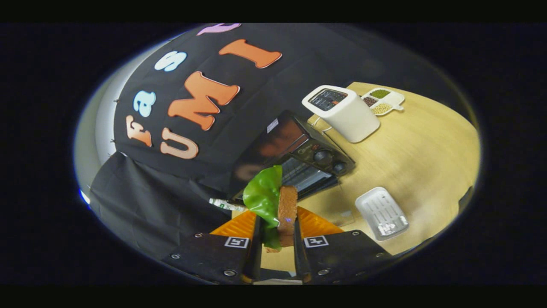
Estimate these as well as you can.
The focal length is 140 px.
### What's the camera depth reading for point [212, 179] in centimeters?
104.4 cm

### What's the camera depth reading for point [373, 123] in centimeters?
29.2 cm

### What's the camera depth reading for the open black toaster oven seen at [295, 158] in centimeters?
28.1 cm

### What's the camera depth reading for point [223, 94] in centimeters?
58.9 cm

